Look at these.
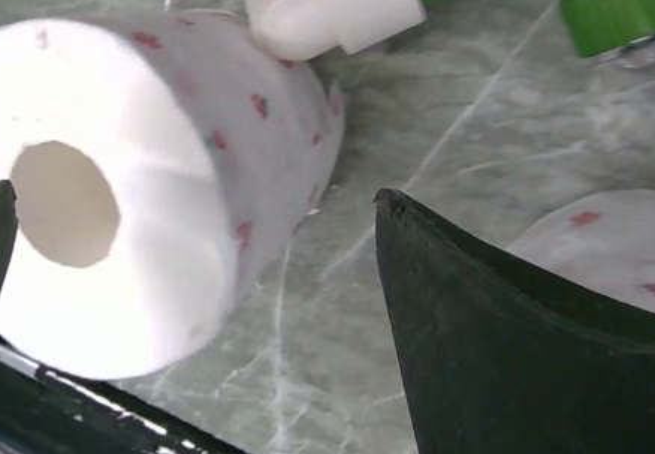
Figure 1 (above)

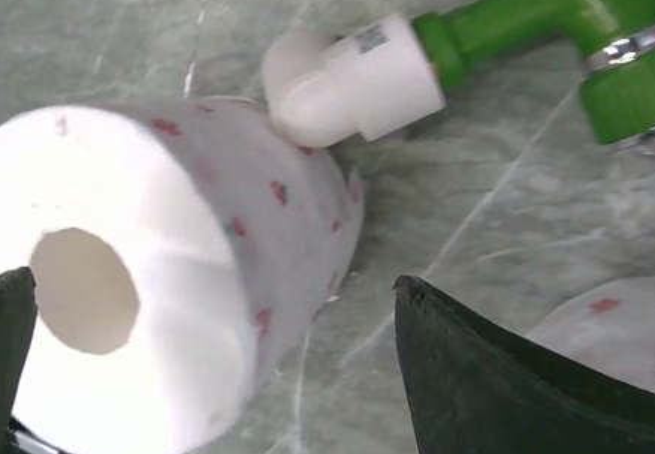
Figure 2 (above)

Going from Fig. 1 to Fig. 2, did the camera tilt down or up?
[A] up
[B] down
[A]
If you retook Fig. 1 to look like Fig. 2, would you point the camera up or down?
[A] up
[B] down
[A]
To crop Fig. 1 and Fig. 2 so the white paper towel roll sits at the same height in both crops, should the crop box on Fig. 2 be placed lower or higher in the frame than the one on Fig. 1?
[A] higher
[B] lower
[B]
